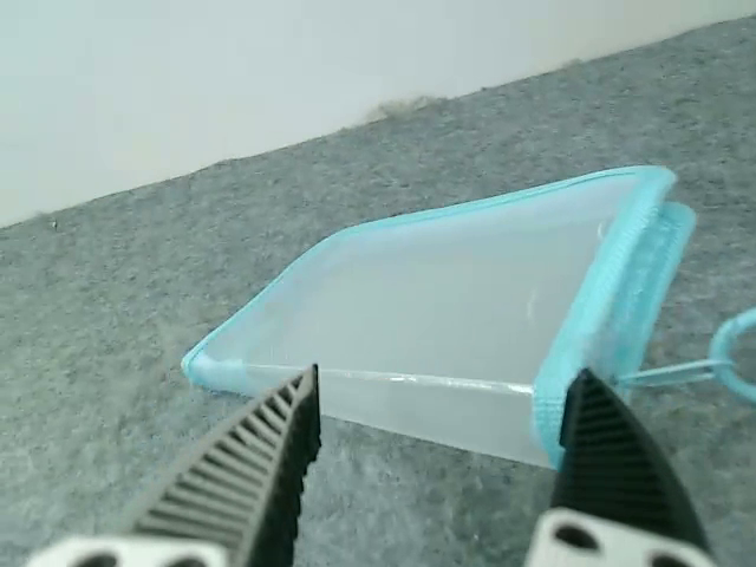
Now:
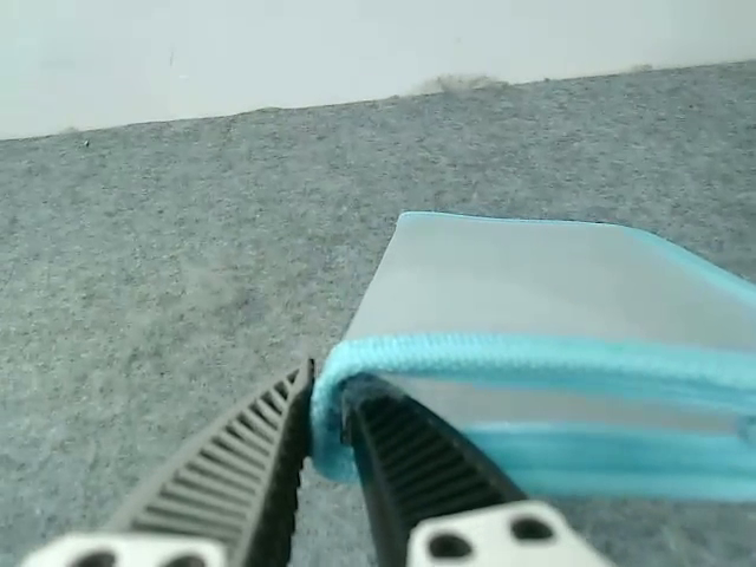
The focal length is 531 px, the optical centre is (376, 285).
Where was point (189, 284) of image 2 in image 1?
[167, 343]
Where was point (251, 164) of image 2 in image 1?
[213, 217]
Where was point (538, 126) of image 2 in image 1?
[480, 135]
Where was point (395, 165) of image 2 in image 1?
[350, 195]
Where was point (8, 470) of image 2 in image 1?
[13, 557]
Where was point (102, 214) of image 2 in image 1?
[77, 290]
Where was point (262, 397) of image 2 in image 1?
on the gripper
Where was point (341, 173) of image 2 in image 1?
[301, 211]
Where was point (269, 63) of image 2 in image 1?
[217, 118]
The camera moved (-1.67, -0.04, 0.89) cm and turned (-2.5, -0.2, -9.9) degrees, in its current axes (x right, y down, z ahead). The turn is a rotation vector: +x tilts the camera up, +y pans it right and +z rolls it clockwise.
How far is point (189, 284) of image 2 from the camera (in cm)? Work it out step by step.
In image 1: (167, 343)
Lens distortion: small
Without the rotation = (167, 343) rotated by (2.5, 0.2, 9.9) degrees = (165, 283)
Parallax in x = 165 - 189 = -24 px
Pixels from centre = 165 - 376 = -211 px
Depth = (focal length * move right - pixels from centre * move ahead) / parallax = (531 * (-1.67) - (-211) * 0.89) / (-24) = (-886.77 - (-187.79)) / (-24) = -698.98 / (-24) = 29.1 cm
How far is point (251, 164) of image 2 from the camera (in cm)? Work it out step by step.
In image 1: (213, 217)
Lens distortion: small
Without the rotation = (213, 217) rotated by (2.5, 0.2, 9.9) degrees = (230, 166)
Parallax in x = 230 - 251 = -21 px
Pixels from centre = 230 - 376 = -146 px
Depth = (focal length * move right - pixels from centre * move ahead) / parallax = (531 * (-1.67) - (-146) * 0.89) / (-21) = (-886.77 - (-129.94)) / (-21) = -756.83 / (-21) = 36.0 cm
